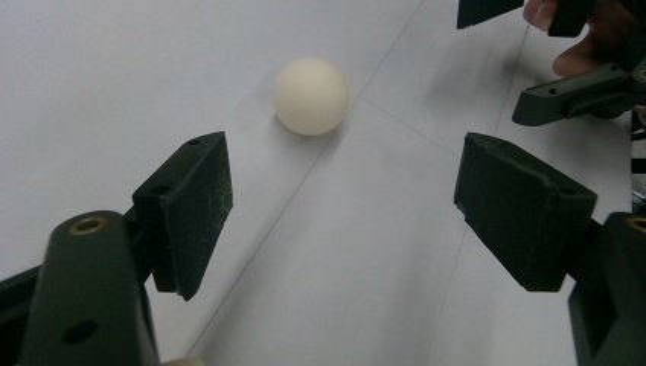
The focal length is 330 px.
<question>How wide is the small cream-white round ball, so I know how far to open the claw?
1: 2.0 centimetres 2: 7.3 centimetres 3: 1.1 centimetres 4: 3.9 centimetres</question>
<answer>4</answer>
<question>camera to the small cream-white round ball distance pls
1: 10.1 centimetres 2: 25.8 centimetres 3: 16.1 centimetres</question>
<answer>3</answer>
